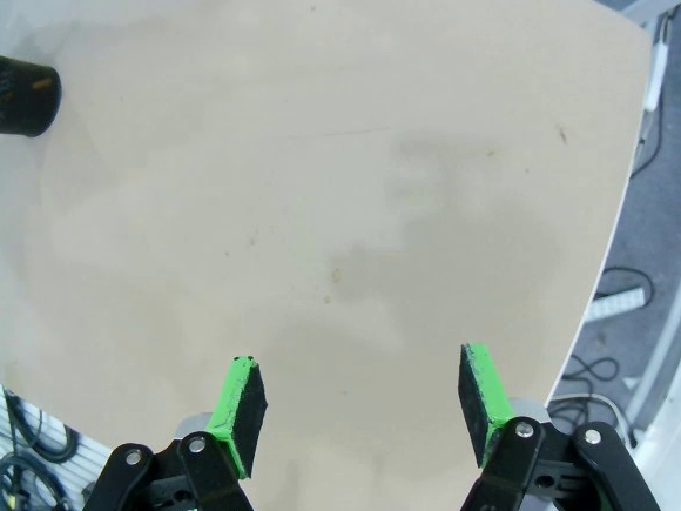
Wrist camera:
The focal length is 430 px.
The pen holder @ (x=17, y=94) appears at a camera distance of 29.5cm.
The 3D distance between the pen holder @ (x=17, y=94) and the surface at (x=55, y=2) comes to 14.3cm.
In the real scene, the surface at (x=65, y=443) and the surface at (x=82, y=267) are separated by 43.8cm, point to point.
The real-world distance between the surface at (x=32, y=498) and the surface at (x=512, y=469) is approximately 98.9cm.
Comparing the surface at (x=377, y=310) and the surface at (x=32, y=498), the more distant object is the surface at (x=32, y=498).
